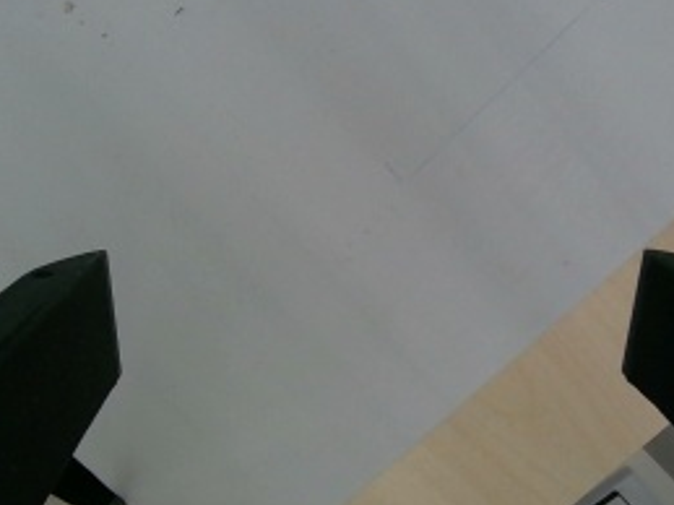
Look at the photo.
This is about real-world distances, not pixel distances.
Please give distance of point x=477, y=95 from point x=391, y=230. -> approximately 0.091 m
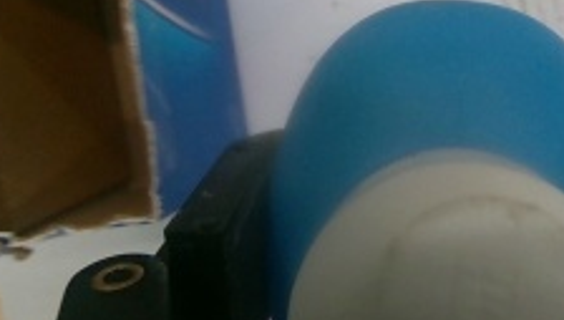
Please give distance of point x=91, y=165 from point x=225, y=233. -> approximately 0.321 m
